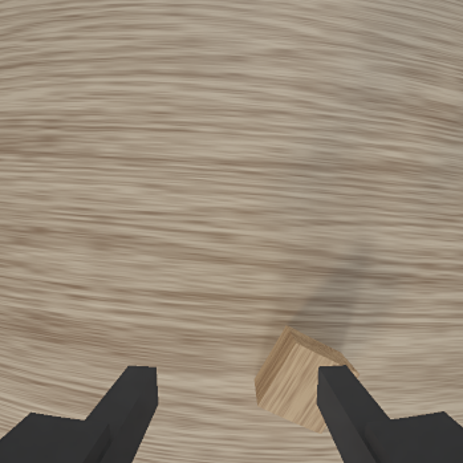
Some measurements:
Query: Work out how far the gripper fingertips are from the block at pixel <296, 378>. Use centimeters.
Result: ~3.3 centimeters.
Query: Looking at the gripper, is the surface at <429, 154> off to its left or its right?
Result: Right.
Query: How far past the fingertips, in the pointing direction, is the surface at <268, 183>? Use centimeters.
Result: ~5.3 centimeters.
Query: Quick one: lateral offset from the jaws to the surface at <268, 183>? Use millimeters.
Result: Right by 14 millimeters.
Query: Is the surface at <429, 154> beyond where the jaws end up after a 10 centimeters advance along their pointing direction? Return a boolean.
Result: False
